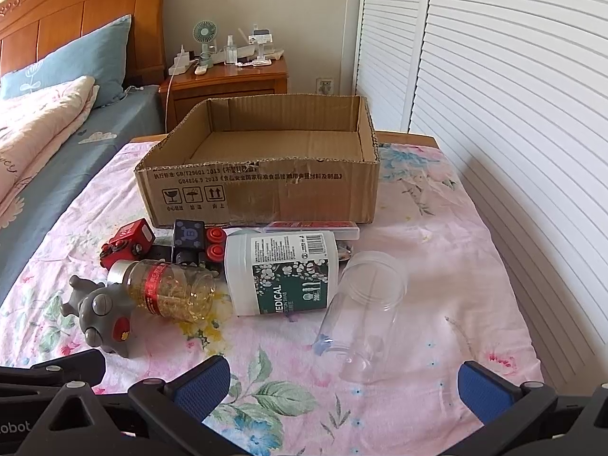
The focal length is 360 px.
How wide should I open the fingers to get around the white medical bottle at <279, 272> (inches)?
=> about 3.3 inches
Which is further into the scene, the white medical bottle at <279, 272> or the cardboard box?
=> the cardboard box
